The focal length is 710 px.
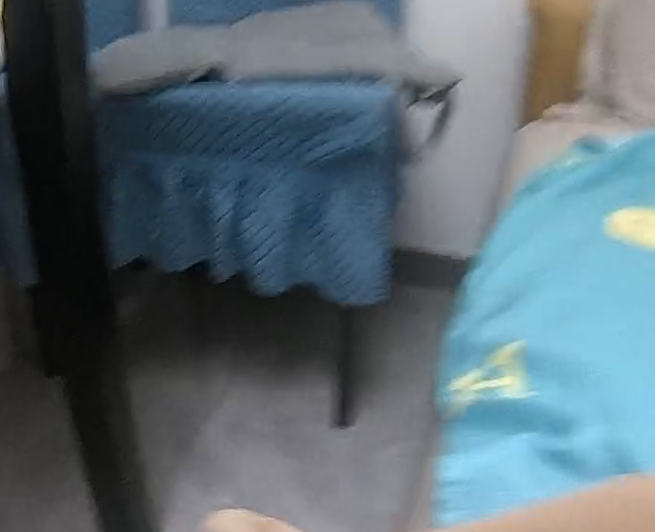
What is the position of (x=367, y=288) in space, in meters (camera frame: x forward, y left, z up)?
(0.821, -0.046, -0.026)

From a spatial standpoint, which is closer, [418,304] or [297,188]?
[297,188]

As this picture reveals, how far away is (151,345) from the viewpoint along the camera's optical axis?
1053 mm

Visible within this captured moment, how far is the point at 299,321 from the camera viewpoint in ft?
3.669

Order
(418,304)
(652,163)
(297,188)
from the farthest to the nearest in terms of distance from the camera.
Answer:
1. (418,304)
2. (297,188)
3. (652,163)

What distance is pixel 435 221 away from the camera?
116.8 cm

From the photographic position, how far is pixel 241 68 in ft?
2.471

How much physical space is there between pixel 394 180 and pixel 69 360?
417 mm

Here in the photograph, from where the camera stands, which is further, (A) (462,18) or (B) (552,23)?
(A) (462,18)

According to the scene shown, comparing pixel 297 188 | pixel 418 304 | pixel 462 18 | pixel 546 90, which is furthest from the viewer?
pixel 418 304

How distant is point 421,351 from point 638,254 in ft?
2.070

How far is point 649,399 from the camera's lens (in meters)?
0.304

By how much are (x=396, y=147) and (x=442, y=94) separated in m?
0.103

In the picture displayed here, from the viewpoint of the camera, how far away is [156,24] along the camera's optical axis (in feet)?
3.748

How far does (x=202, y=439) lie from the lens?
87.2cm

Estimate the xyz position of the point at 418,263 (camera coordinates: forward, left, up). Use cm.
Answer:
(120.4, -15.3, 0.7)

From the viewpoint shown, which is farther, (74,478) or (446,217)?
(446,217)

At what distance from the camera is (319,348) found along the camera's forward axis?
1054 mm

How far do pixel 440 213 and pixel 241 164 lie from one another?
0.477 m

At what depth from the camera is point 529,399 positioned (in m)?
0.298

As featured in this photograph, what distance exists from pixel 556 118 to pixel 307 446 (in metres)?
0.503

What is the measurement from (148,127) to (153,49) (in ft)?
0.439

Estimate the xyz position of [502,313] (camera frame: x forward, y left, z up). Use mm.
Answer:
(385, -96, -24)
